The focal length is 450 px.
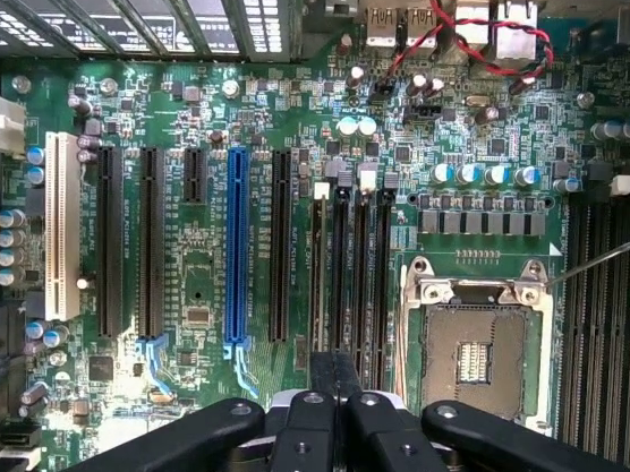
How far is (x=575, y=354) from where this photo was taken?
221mm

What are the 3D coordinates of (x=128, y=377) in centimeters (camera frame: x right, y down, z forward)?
(-9.0, 6.9, 21.1)

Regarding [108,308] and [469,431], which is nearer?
[469,431]

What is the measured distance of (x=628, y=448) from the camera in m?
0.225

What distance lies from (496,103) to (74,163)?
199mm

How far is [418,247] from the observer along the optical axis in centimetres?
21.6

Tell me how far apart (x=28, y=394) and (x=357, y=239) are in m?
0.168

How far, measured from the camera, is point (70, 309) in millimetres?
199

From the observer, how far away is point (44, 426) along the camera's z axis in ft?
0.687

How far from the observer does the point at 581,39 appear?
8.45 inches

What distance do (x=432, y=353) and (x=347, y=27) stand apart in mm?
159

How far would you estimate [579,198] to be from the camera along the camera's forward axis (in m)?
0.217

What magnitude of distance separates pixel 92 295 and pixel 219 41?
0.437 ft

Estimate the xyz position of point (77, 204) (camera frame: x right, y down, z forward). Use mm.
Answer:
(-111, -15, 202)

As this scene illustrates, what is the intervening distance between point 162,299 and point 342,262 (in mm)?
87

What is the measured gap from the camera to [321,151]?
0.212 m

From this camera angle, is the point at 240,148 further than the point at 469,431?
Yes

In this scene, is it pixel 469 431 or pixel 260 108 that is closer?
pixel 469 431

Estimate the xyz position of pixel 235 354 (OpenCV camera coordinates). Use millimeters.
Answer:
(-38, 56, 207)

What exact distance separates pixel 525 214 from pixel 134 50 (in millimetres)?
197

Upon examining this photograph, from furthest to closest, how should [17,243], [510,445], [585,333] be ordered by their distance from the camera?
[585,333] → [17,243] → [510,445]

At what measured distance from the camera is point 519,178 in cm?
21.4

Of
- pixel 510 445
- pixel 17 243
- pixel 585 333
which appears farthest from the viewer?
pixel 585 333
